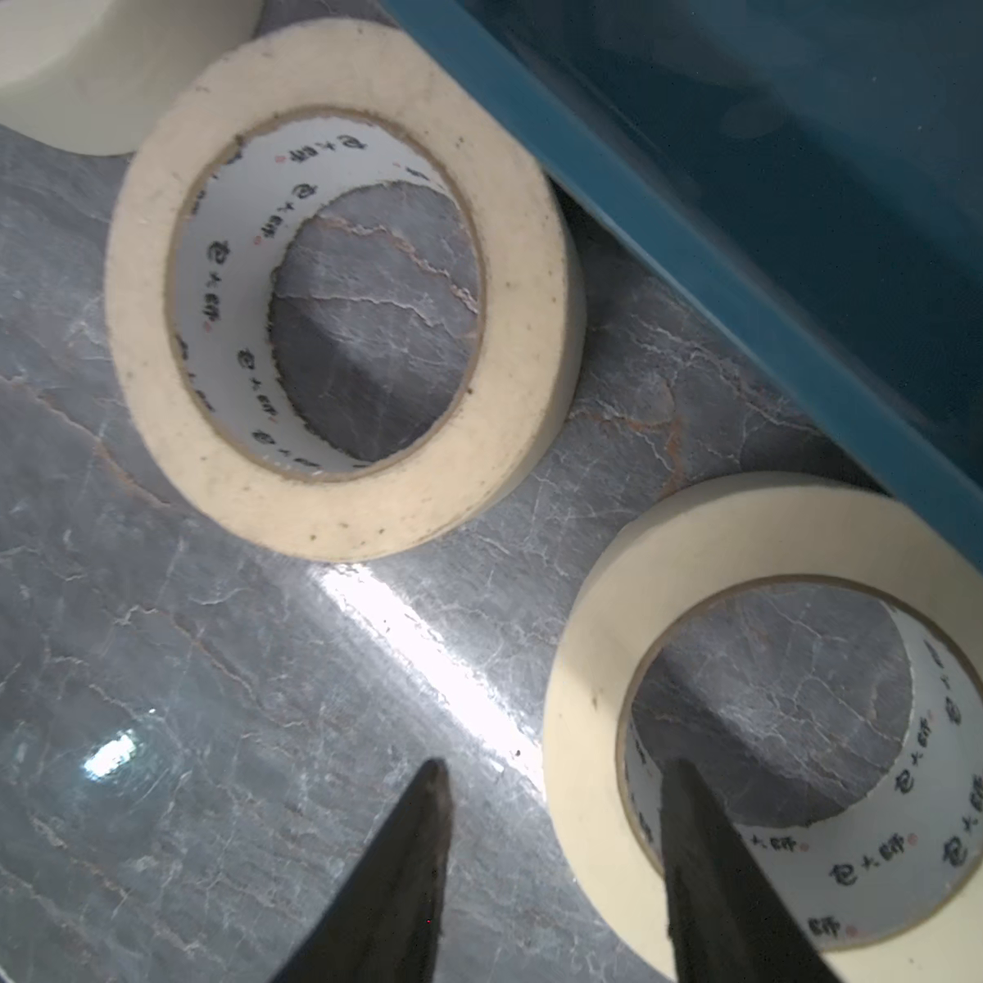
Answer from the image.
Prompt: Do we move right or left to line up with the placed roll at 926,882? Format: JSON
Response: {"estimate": "right"}

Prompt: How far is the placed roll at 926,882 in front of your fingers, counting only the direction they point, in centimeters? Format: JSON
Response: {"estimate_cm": 1.1}

